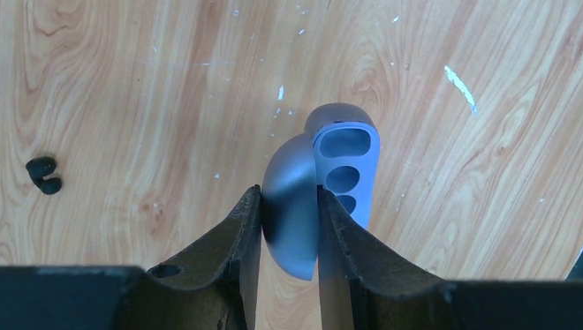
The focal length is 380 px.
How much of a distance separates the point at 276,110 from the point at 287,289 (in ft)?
0.419

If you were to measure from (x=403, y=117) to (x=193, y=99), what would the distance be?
13.1cm

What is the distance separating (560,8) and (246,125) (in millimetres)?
189

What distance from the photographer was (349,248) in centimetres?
8.9

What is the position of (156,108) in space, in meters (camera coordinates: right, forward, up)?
(-0.087, 0.247, 0.036)

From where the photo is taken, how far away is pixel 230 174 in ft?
0.833

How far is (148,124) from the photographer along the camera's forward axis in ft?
0.824

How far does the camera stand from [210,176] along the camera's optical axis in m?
0.256

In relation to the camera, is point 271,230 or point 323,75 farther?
point 323,75

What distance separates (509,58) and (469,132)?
0.047 metres

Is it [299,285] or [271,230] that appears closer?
[271,230]

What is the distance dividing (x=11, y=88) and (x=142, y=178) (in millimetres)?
107

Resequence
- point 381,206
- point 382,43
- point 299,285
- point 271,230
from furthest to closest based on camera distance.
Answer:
point 299,285, point 381,206, point 382,43, point 271,230

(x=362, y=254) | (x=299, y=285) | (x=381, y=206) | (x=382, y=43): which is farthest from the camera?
(x=299, y=285)

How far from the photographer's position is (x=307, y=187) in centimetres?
12.5

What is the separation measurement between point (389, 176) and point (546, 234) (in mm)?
105

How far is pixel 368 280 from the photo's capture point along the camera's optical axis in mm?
68

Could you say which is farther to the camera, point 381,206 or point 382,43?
point 381,206

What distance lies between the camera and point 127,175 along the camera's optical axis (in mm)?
263

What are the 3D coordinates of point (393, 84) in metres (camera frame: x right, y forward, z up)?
(0.060, 0.224, 0.048)

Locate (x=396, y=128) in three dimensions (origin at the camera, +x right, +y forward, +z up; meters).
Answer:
(0.064, 0.231, 0.022)

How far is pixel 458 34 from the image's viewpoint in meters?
0.212

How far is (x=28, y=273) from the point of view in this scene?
35 millimetres
